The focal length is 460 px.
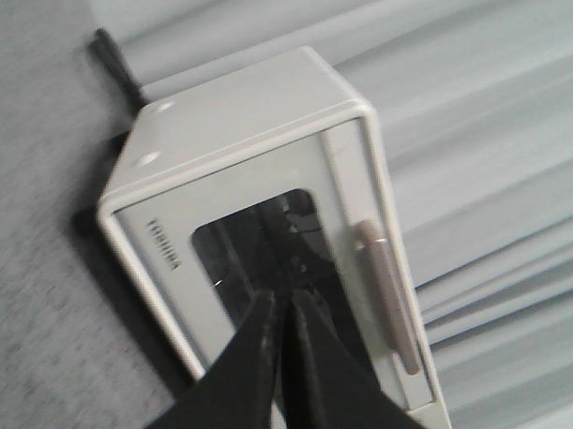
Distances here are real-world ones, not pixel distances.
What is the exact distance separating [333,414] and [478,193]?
73.6cm

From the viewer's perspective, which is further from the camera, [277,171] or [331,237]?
[331,237]

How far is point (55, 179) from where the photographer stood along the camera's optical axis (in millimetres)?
315

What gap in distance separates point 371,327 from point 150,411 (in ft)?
0.576

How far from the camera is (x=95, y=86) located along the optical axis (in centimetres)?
45.3

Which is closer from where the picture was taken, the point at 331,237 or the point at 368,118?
the point at 368,118

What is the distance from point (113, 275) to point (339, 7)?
43.4 cm

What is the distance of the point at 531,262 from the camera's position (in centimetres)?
81.7

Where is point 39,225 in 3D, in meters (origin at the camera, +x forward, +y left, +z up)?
(0.277, 0.147, -0.006)

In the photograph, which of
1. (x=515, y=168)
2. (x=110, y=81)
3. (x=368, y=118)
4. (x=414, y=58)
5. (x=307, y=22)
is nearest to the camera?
(x=368, y=118)

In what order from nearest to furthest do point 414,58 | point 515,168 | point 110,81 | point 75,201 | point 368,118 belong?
point 368,118 < point 75,201 < point 110,81 < point 414,58 < point 515,168

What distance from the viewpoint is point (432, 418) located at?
1.450ft

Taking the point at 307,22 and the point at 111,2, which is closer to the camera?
the point at 111,2

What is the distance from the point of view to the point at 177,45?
56.2 cm

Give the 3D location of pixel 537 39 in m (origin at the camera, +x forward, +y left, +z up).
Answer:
(0.659, -0.360, 0.251)

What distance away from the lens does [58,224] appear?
29.8 centimetres

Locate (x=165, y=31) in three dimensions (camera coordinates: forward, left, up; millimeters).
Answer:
(553, 147, 222)

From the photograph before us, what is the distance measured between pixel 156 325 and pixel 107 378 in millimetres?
95

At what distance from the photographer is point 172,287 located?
0.325 meters

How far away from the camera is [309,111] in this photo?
0.300 meters

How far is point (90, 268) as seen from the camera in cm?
31.8

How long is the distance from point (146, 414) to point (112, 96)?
0.327 meters

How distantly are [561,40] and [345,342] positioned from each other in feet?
1.870
